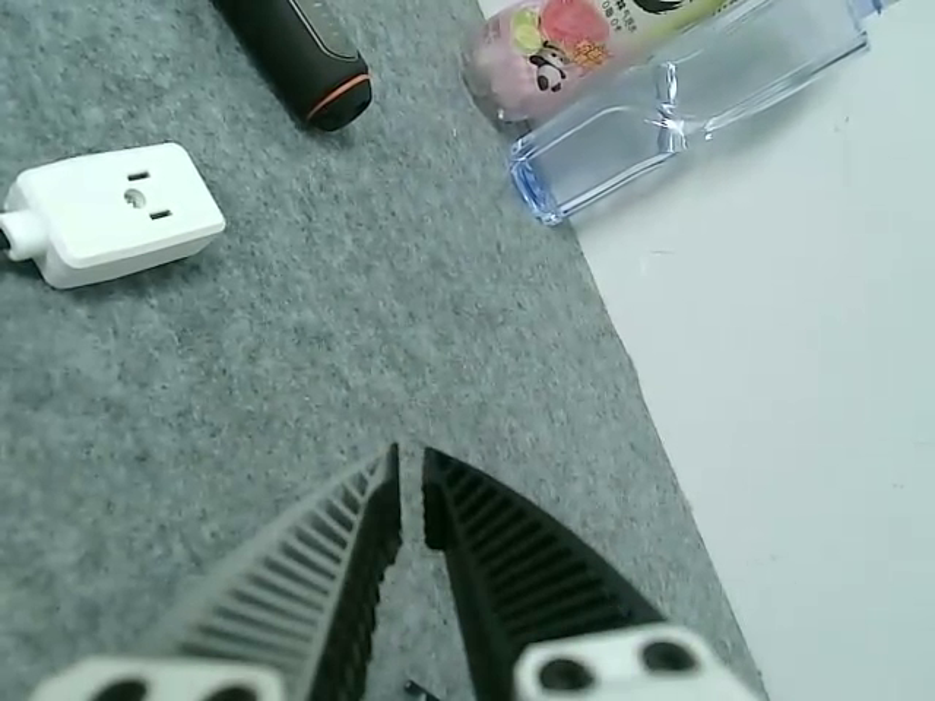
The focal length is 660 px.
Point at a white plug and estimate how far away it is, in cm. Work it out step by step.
Location: (98, 218)
Edge pixels: (92, 156), (123, 274)
Apparent size = √((123 - 92)² + (274 - 156)²) = 122 px
Physical size ≈ 3.3 cm
Distance from the camera = focal length × physical size / apparent size = 660 × 3.3 / 122 = 17.9 cm
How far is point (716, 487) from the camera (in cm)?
46.6
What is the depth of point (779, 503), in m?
0.447
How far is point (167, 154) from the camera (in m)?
0.197
